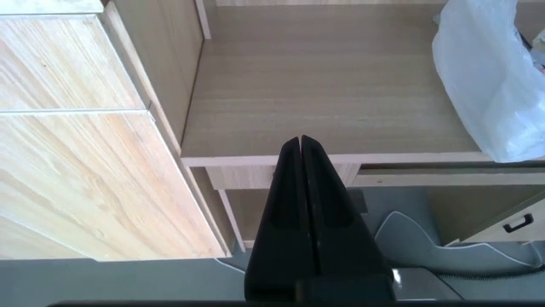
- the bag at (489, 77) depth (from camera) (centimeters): 45.0
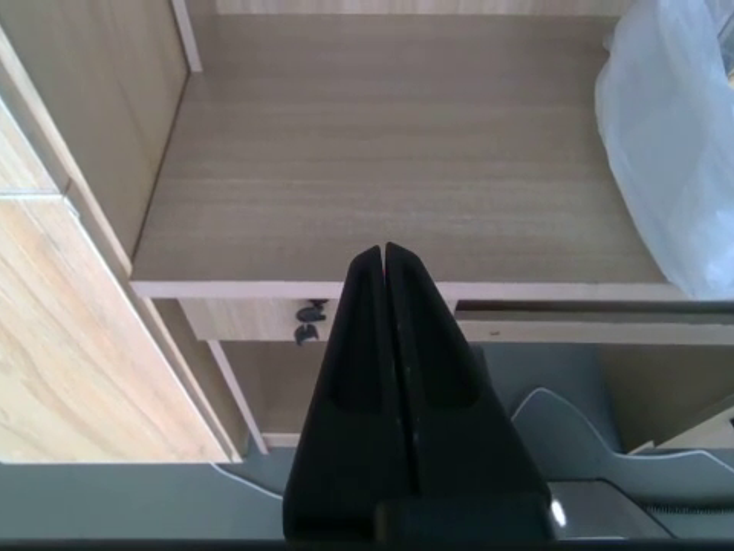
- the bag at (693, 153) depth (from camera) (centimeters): 46.2
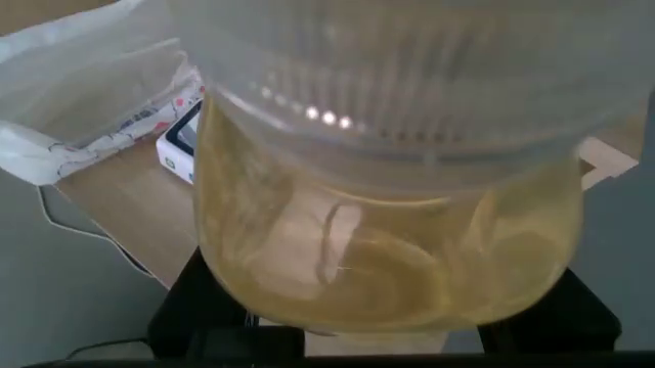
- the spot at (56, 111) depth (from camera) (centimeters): 51.2
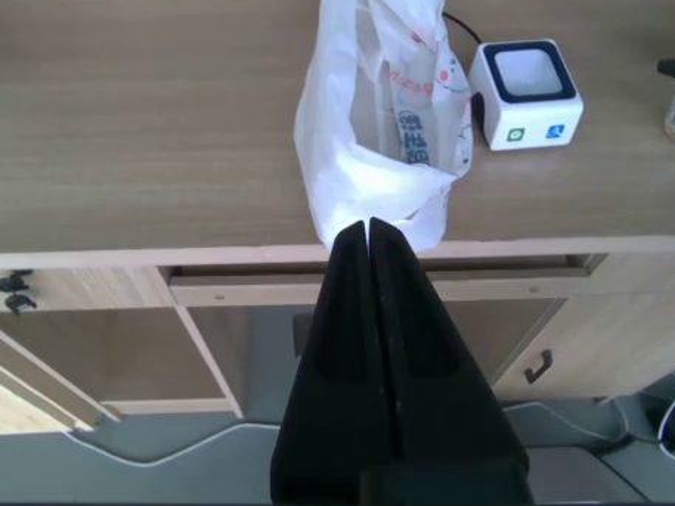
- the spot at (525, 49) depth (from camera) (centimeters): 58.6
